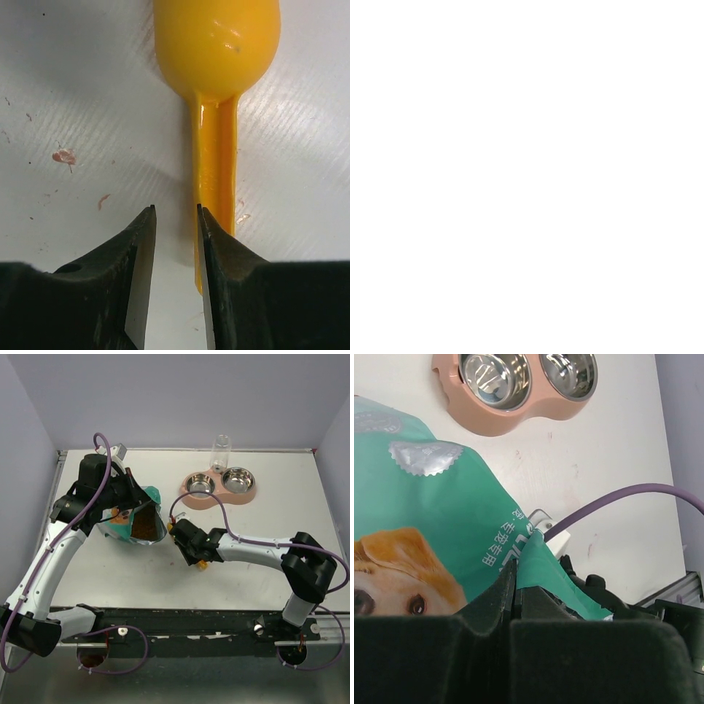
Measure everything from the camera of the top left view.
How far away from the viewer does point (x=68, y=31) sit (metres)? Roughly 0.149 metres.
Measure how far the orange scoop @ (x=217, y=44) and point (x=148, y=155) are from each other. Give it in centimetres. Roughly 7.6 centimetres.
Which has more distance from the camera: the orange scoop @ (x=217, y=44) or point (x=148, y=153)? Point (x=148, y=153).
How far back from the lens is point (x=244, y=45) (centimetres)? Roughly 11.9 centimetres.
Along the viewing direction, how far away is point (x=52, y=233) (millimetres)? Roughly 185 millimetres.
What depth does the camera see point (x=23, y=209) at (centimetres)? Roughly 17.9 centimetres.
